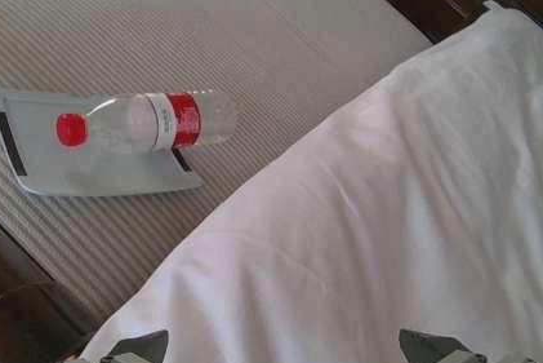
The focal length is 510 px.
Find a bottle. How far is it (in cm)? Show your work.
Pixel: (130, 123)
Edges: (144, 95), (148, 150)
Span in the image = sqrt((148 - 144)^2 + (150 - 95)^2) = 55 px
Real span ≈ 5.9 cm
Depth = focal length * real span / span in the image = 510 * 5.9 / 55 = 54.7 cm
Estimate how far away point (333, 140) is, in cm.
49.7
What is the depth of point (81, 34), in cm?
67.4
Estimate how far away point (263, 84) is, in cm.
82.1
